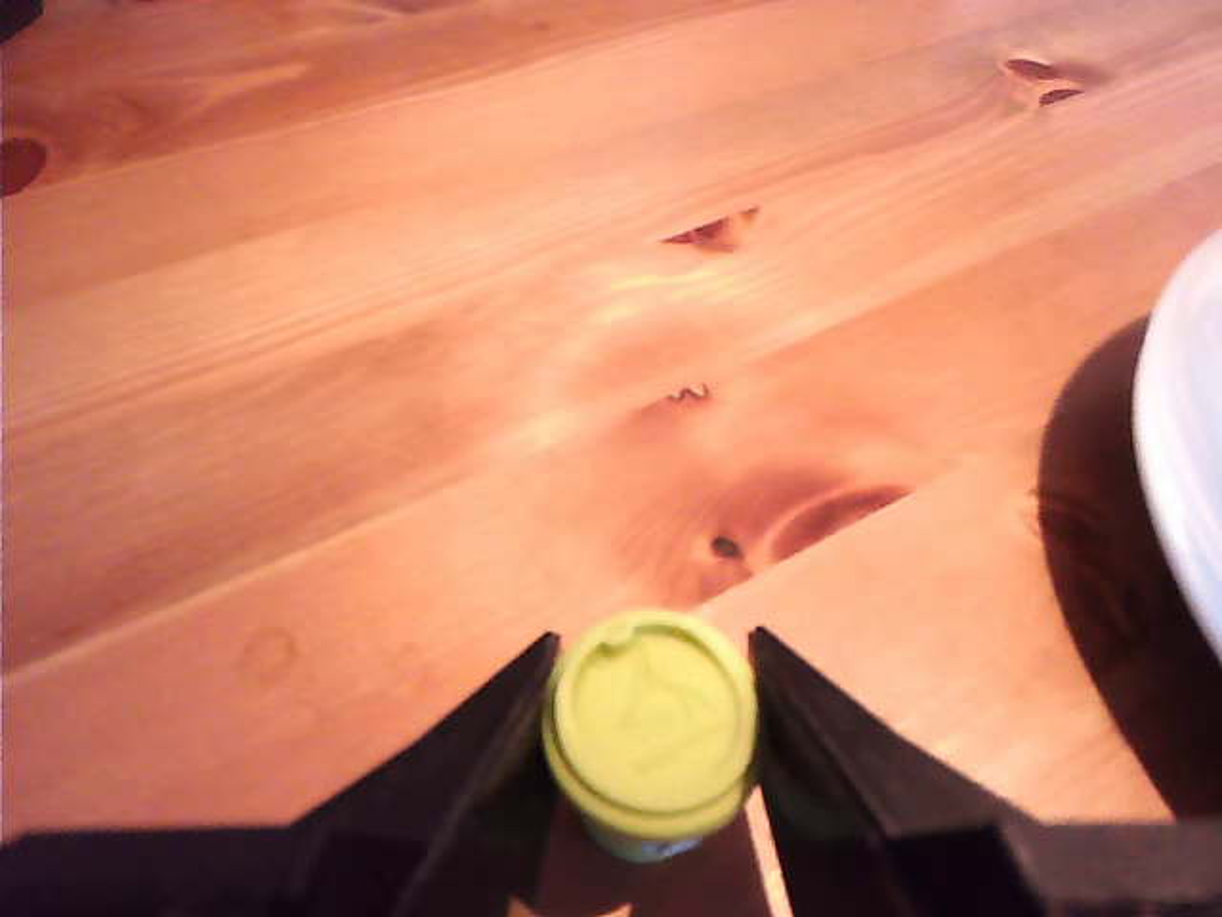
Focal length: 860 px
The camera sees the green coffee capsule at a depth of 10.8cm.
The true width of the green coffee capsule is 2.9cm.
